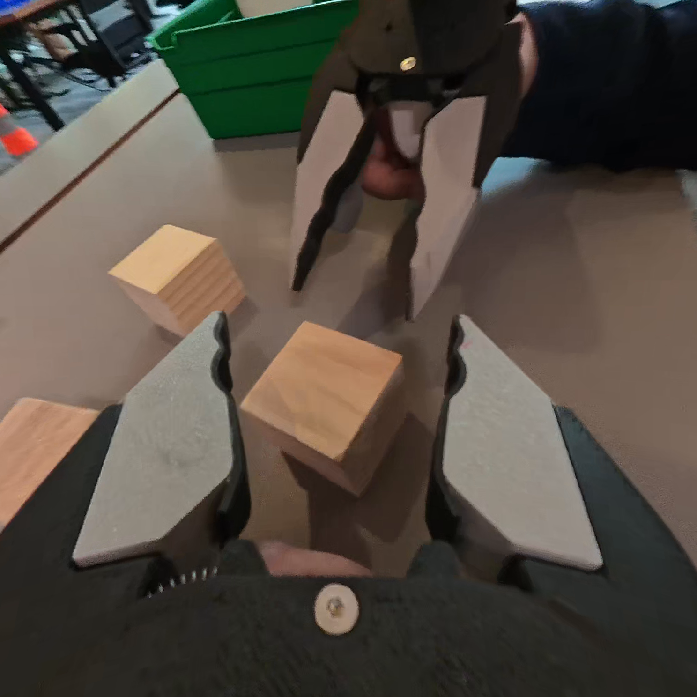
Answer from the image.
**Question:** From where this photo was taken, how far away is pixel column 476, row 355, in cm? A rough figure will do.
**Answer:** It's 11 cm away.

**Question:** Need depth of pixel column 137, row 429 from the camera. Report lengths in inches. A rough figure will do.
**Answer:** 3 in, roughly.

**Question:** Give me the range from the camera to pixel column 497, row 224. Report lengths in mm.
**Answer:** It's 263 mm away.

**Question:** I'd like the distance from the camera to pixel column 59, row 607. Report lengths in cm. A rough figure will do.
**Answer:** Pixel column 59, row 607 sits about 5 cm away.

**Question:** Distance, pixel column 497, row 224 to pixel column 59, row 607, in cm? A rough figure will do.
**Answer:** They're about 28 cm apart.

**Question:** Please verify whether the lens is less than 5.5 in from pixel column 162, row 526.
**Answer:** Yes

